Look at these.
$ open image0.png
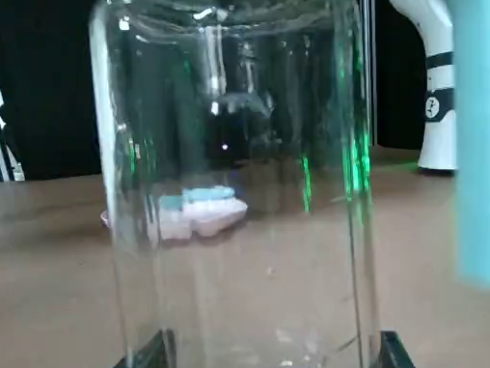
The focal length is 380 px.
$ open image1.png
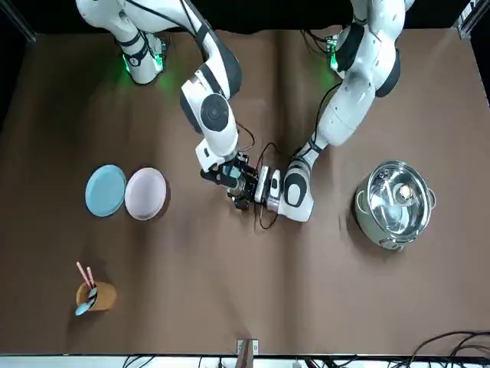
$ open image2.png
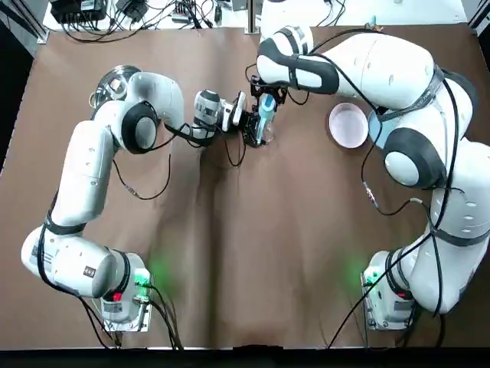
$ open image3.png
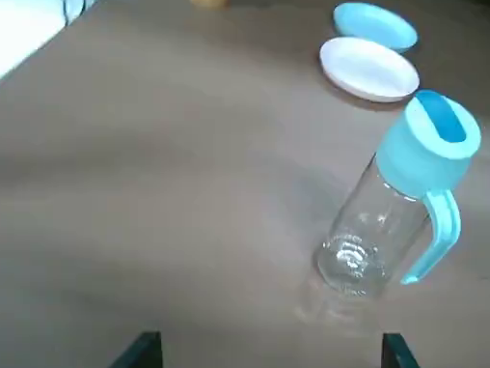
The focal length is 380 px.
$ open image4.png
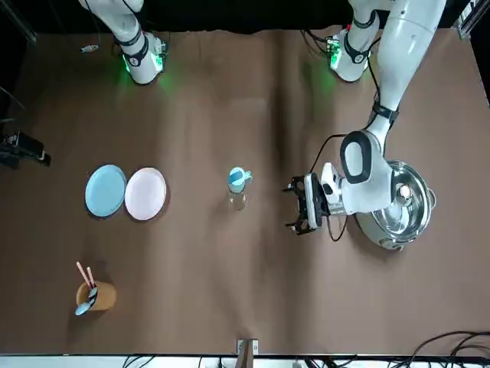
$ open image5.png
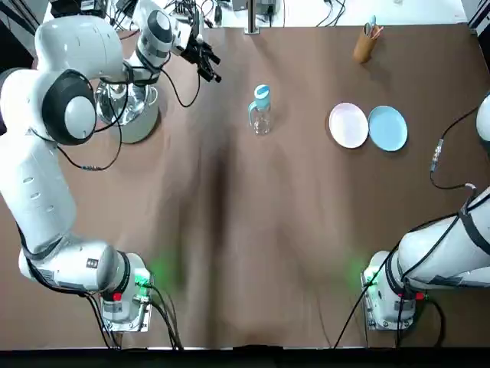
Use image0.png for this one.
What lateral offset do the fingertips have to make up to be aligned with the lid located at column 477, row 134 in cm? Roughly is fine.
Right 7 cm.
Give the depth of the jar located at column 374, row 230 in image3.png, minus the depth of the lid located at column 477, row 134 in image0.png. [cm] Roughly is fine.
19 cm.
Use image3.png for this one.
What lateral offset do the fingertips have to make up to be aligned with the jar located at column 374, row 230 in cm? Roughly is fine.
Right 8 cm.
